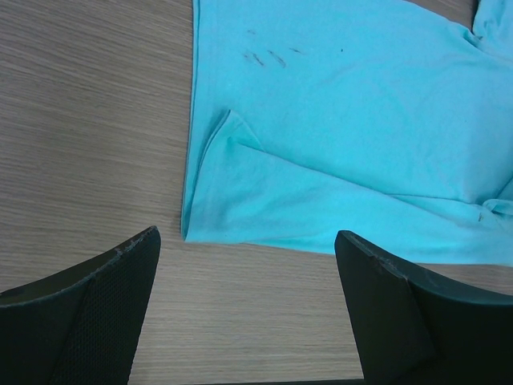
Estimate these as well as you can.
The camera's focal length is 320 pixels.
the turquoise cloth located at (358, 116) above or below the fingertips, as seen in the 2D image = above
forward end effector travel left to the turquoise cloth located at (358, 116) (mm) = 219
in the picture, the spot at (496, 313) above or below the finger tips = below
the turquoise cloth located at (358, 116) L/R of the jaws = right
